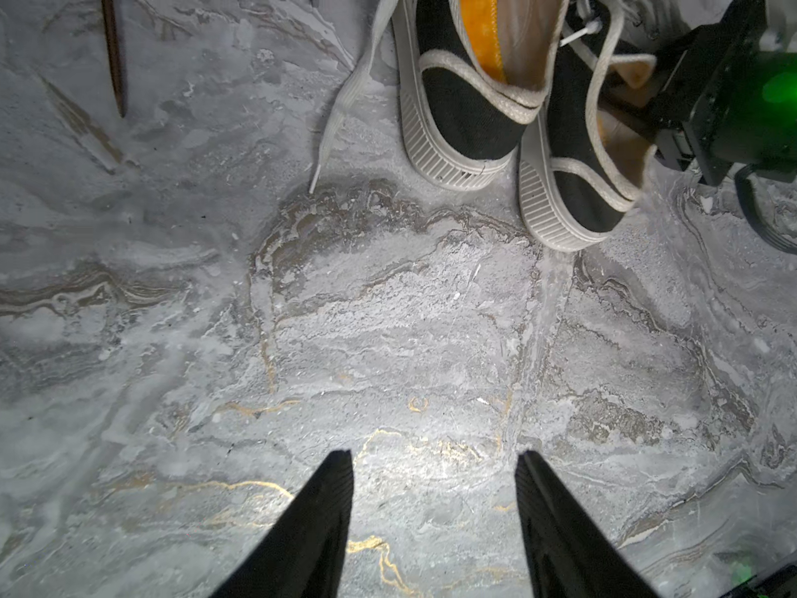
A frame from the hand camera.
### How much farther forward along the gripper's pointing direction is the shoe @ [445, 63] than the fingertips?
15 centimeters

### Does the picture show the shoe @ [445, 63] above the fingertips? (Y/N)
Y

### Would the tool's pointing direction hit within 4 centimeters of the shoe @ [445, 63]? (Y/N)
N

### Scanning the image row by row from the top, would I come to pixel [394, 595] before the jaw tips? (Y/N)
N

